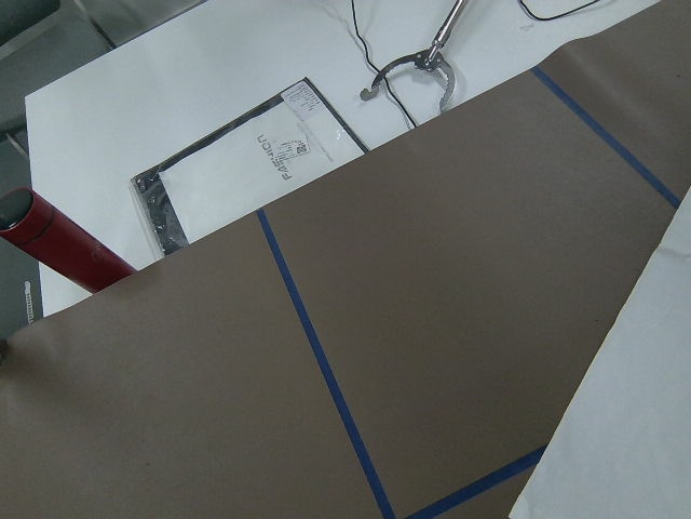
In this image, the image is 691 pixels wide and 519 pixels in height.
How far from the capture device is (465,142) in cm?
62.1

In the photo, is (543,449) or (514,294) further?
(514,294)

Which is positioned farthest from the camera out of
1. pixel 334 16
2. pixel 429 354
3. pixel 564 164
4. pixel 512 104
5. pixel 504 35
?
pixel 334 16

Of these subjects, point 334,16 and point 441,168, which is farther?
point 334,16

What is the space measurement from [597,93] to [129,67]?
90.6 cm

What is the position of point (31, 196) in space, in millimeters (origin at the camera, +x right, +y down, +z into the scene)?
(-373, -79, 595)

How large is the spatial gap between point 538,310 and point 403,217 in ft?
0.602

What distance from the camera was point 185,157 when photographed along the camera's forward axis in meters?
0.881

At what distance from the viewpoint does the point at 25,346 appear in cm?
63.4

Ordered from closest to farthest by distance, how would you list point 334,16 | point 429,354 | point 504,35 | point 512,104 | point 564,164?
1. point 429,354
2. point 564,164
3. point 512,104
4. point 504,35
5. point 334,16

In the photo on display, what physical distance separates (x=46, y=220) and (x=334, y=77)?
521 mm

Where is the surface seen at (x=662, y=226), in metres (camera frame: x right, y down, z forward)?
(0.323, -0.037, 0.511)

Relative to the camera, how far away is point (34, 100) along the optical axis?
3.565 ft

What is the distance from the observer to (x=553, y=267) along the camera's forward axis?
51.8 centimetres

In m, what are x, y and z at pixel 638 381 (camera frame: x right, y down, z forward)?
(0.262, 0.106, 0.449)

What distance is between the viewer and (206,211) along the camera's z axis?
808mm

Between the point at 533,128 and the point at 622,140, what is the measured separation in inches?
3.84

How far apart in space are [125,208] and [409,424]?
2.055ft

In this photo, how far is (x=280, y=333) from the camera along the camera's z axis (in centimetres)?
55.9

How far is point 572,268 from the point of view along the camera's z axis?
1.683 ft

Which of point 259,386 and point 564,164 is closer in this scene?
point 259,386

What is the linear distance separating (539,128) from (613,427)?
34.9cm

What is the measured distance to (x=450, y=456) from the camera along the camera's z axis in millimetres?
458
